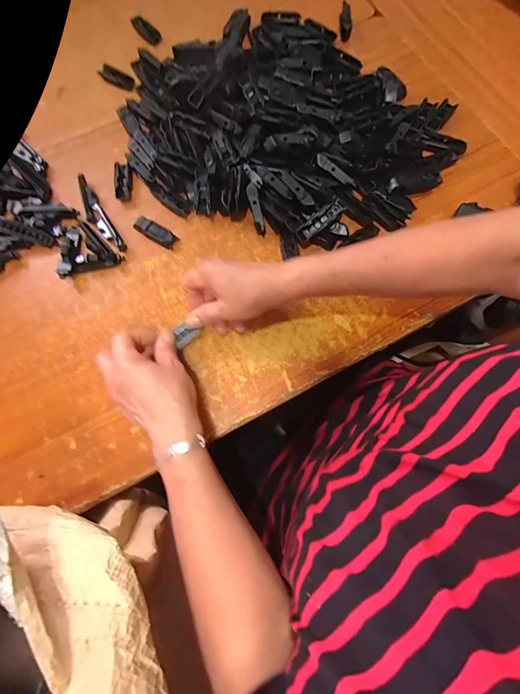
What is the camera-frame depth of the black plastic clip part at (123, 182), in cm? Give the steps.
Edges: (123, 163), (123, 202)
Real span across the view ~ 5.6 cm
Span in pixels = 202 - 163 = 39 px
Focal length ~ 320 px
Depth = focal length * real span / span in pixels = 320 * 5.6 / 39 = 45.9 cm
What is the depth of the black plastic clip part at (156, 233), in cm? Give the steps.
Edges: (135, 221), (175, 244)
Real span across the view ~ 6.3 cm
Span in pixels = sqrt((175 - 135)**2 + (244 - 221)**2) = 46 px
Depth = focal length * real span / span in pixels = 320 * 6.3 / 46 = 43.8 cm
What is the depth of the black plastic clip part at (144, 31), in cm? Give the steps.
Edges: (132, 17), (159, 44)
Real span across the view ~ 6.4 cm
Span in pixels = sqrt((159 - 132)**2 + (44 - 17)**2) = 38 px
Depth = focal length * real span / span in pixels = 320 * 6.4 / 38 = 53.9 cm
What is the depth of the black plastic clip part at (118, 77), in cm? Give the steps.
Edges: (99, 69), (135, 88)
Real span across the view ~ 6.3 cm
Span in pixels = sqrt((135 - 99)**2 + (88 - 69)**2) = 41 px
Depth = focal length * real span / span in pixels = 320 * 6.3 / 41 = 49.2 cm
